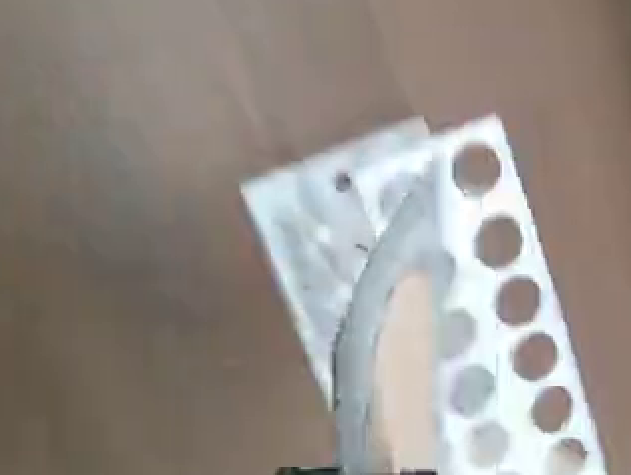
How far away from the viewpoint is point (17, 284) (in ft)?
1.24

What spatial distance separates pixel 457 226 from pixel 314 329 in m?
0.12

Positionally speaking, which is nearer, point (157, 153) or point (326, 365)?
point (157, 153)

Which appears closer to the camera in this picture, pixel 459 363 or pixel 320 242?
pixel 459 363

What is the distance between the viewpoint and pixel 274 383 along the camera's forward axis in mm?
412

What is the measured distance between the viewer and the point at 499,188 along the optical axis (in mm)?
320

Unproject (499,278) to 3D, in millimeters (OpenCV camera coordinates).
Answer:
(78, 18, 323)

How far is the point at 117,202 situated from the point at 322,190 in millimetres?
98

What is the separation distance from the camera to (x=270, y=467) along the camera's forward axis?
0.42m

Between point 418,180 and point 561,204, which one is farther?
point 561,204

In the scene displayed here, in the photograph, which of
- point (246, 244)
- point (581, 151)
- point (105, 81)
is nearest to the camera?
point (105, 81)

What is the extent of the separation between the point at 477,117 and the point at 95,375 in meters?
0.23

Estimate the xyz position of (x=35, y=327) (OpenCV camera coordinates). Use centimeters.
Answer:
(-13.1, 4.3, 38.2)

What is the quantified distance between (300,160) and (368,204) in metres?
0.10

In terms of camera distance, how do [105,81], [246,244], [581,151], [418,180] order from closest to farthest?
[418,180] < [105,81] < [246,244] < [581,151]

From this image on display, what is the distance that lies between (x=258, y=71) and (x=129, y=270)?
0.12m

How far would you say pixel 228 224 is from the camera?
39.4 cm

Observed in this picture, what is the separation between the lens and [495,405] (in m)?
0.33

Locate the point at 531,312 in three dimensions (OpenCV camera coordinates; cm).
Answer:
(9.4, 3.3, 32.9)

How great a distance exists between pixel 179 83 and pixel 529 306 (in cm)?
19.3

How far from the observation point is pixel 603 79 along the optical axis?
428 millimetres

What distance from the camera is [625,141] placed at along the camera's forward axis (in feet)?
1.44

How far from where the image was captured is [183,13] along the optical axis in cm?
37.5
